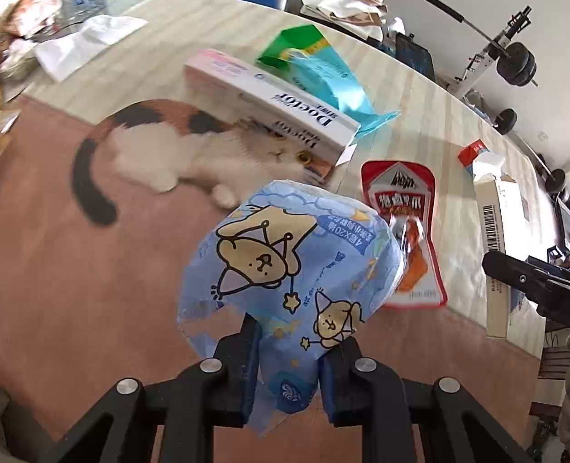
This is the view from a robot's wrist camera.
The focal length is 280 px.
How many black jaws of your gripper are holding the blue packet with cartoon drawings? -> Two
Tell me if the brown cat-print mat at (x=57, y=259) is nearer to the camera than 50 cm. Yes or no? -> Yes.
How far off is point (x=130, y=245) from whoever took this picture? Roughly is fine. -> 22 cm.
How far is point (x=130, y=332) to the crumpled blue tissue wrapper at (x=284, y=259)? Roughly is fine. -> 18 cm.
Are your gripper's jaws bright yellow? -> No, they're black.
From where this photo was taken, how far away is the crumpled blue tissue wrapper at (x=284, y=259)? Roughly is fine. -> 10 cm.
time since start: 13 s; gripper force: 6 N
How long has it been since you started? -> 13 s
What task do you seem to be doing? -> Picking up packets from a table
